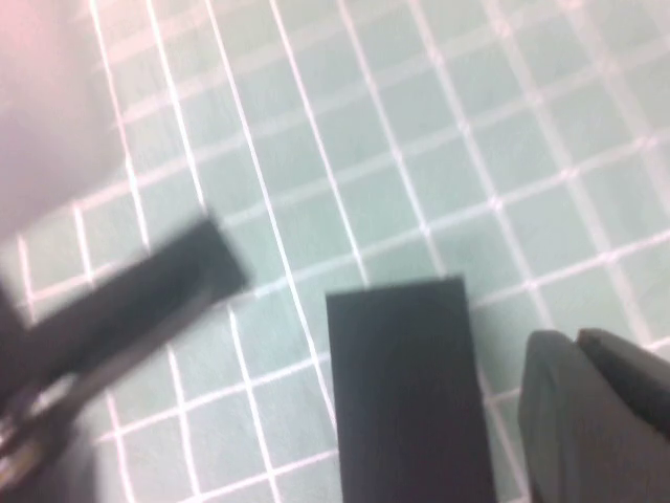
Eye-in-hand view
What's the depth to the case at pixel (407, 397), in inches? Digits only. 11.7
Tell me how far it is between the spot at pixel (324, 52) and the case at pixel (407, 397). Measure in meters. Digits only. 0.260
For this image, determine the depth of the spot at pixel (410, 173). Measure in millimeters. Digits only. 399
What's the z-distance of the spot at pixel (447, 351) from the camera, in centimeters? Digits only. 30.1
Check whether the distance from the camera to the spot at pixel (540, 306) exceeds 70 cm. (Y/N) N
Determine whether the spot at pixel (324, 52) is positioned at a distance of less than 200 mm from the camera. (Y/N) N
